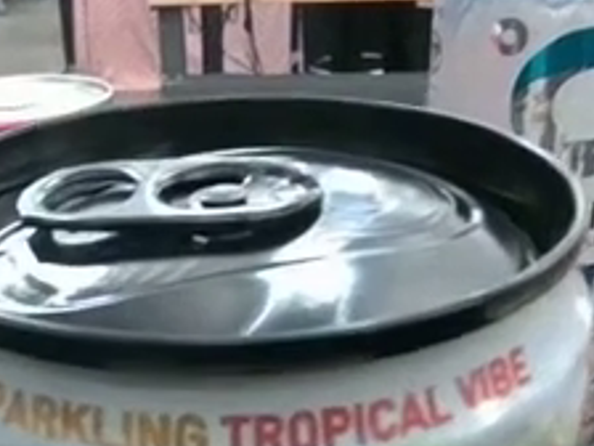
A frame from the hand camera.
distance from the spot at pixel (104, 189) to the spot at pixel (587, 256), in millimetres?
166 mm.
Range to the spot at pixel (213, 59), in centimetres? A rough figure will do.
306 cm.
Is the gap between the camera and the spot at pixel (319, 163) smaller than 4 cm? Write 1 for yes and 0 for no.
0
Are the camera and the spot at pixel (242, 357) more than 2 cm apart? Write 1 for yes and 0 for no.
1
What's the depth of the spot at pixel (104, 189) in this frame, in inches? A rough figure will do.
3 in.
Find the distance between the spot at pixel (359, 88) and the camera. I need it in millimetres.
2727 mm.
